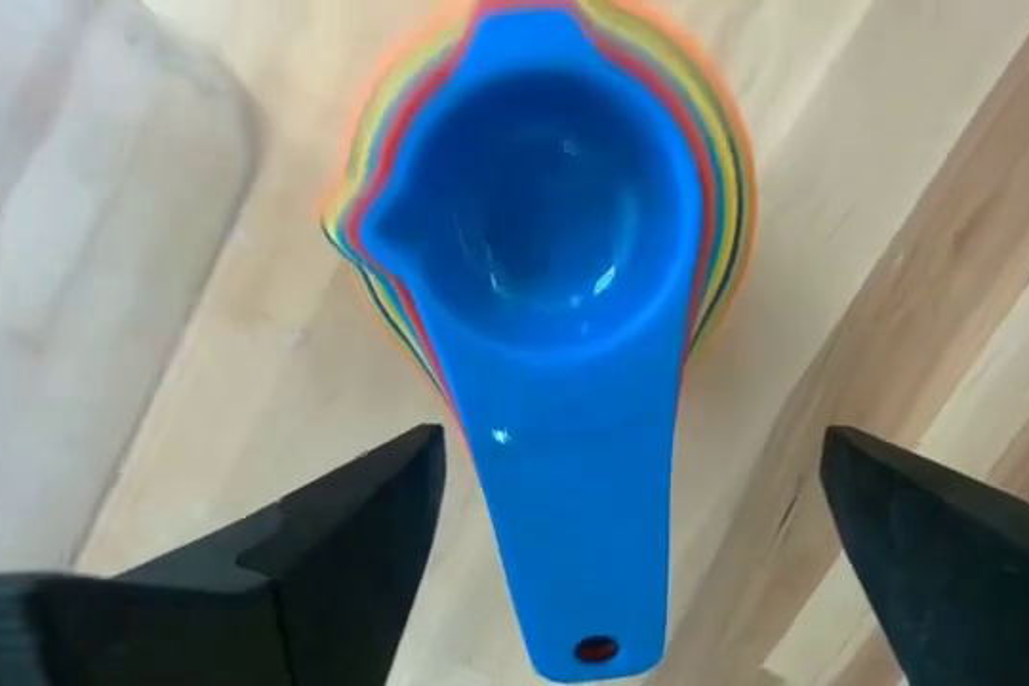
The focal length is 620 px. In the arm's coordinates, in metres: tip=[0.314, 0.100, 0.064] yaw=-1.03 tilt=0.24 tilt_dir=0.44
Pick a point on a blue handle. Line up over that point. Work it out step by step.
Blue handle: at (572, 553)
Spot straight below the gripper: (639, 448)
Error right in the image ≈ -0.013 m
Error up in the image ≈ -0.023 m
Image right, in the arm's axes = (cos(yaw), sin(yaw)) = (cos(-1.03), sin(-1.03)) = (0.515, -0.857)
Image up, in the arm's axes = (-sin(yaw), cos(yaw)) = (0.857, 0.515)
Move = error right × image right + error up × image up = -0.013 × (0.515, -0.857) + (-0.023) × (0.857, 0.515) = (-0.026, -0.001) m
Target = tip + move = (0.314, 0.100) + (-0.026, -0.001) = (0.288, 0.099) m
Length of the move = √((-0.026)² + (-0.001)²) = 0.026 m
Lined up to begin with (within 0.02 m)? 0.026 ≥ 0.02, so no
